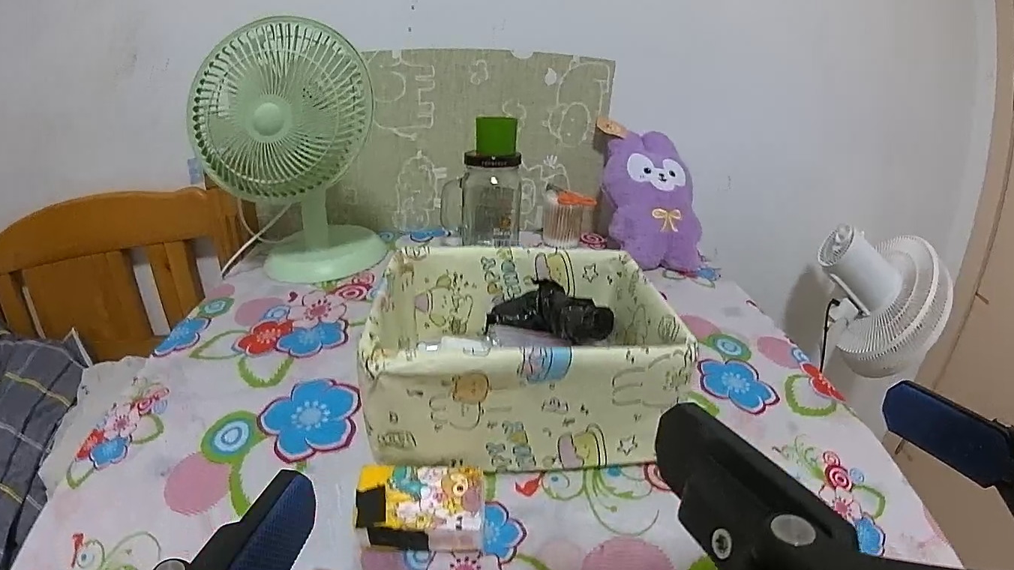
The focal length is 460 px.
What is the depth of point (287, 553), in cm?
9.0
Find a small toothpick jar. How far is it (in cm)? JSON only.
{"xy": [562, 220], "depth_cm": 62.7}
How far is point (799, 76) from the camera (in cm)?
58.5
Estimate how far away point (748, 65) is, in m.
0.58
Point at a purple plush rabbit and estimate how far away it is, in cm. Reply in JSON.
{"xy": [652, 200], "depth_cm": 57.7}
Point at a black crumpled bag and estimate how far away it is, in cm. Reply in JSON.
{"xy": [551, 316], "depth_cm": 34.7}
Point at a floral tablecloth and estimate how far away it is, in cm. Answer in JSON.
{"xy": [199, 479], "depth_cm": 26.5}
